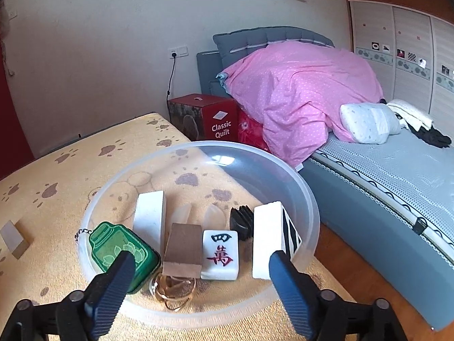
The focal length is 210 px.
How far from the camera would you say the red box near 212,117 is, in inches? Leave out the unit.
51.0
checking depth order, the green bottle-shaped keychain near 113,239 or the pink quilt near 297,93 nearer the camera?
green bottle-shaped keychain
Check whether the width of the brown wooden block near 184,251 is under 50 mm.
Yes
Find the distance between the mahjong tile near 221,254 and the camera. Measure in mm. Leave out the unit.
157
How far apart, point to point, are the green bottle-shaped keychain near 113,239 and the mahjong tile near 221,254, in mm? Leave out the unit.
90
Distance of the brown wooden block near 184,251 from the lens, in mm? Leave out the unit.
152
